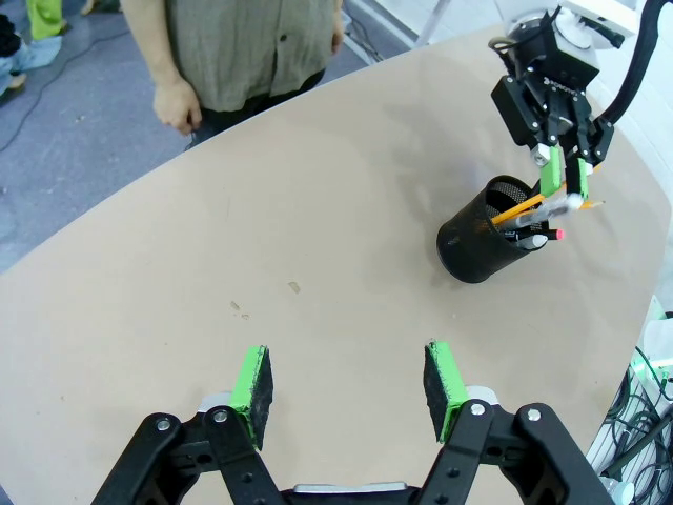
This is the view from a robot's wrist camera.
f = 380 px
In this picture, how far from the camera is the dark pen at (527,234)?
about 32.5 centimeters
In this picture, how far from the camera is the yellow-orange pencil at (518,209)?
about 31.6 centimeters
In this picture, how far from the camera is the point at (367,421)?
about 33.0 centimeters
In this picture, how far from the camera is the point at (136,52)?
about 153.5 centimeters
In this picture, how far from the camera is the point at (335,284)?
about 37.1 centimeters
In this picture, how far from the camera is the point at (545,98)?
about 27.3 centimeters
